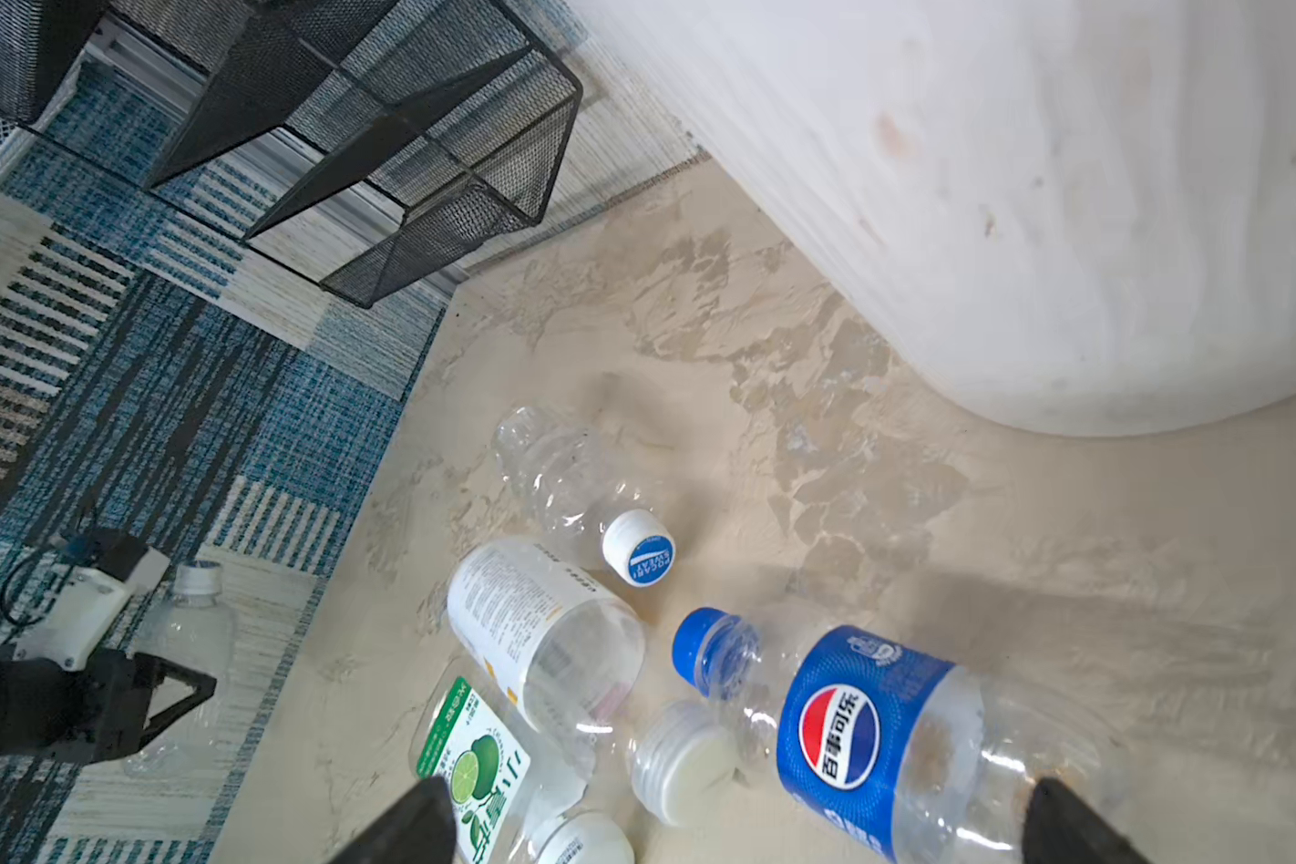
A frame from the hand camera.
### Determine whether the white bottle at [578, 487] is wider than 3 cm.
Yes

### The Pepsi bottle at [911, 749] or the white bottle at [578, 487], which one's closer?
The Pepsi bottle

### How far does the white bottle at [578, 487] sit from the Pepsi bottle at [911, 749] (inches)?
About 8.3 in

